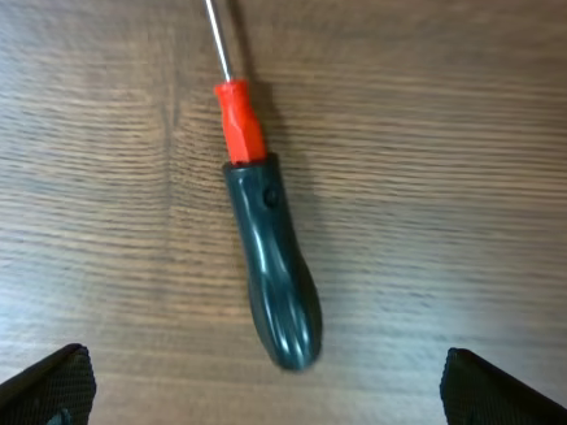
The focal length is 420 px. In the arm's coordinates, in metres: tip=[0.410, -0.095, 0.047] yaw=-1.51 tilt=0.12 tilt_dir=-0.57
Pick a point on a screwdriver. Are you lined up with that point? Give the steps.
Screwdriver: at (286, 307)
Where the gripper would land: (259, 281)
Offset right in the picture ≈ 0.008 m
Offset up in the picture ≈ -0.009 m
Picture right, in the arm's axes = (cos(yaw), sin(yaw)) = (cos(-1.51), sin(-1.51)) = (0.061, -0.998)
Picture up, in the arm's axes = (-sin(yaw), cos(yaw)) = (0.998, 0.061)
Move = offset right · picture right + offset up · picture up = 0.008 · (0.061, -0.998) + (-0.009) · (0.998, 0.061) = (-0.008, -0.009) m
Target = tip + move = (0.410, -0.095) + (-0.008, -0.009) = (0.402, -0.104) m
Distance to move = √((-0.008)² + (-0.009)²) = 0.012 m
Lined up (within 0.02 m)? 0.012 < 0.02, so yes
